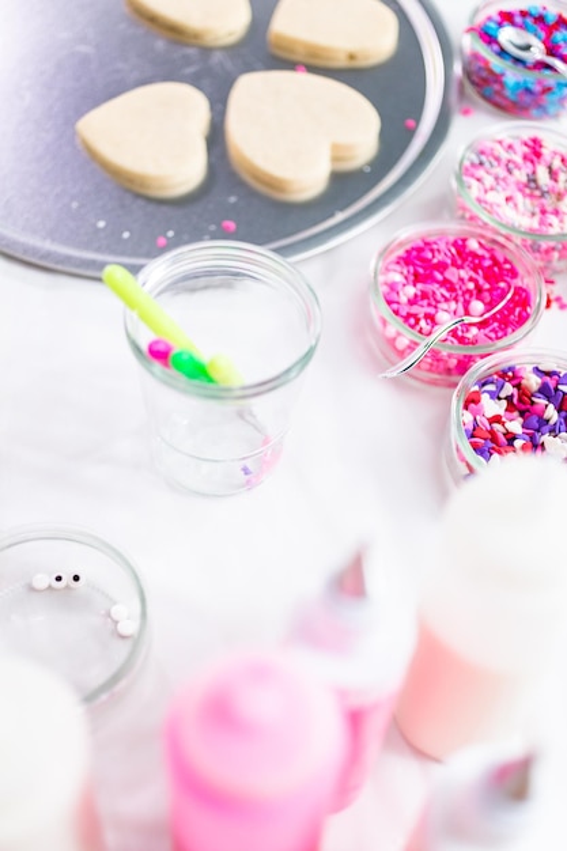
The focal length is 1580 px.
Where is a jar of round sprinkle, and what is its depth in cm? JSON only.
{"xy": [453, 292], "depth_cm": 71.8}
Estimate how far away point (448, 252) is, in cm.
73.1
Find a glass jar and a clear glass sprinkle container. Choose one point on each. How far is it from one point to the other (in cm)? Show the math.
Glass jar: pixel (242, 333), depth ≈ 70.2 cm
Clear glass sprinkle container: pixel (446, 351), depth ≈ 68.5 cm
Offset across the image ≈ 8.9 cm
Depth offset = 70.2 − 68.5 = 1.7 cm
Distance = √(offset across the image² + depth offset²) = √(8.9² + 1.7²) = 9.1 cm
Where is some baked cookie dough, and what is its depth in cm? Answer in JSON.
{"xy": [297, 132], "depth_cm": 77.2}
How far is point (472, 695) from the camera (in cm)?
55.1
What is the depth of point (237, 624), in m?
0.619
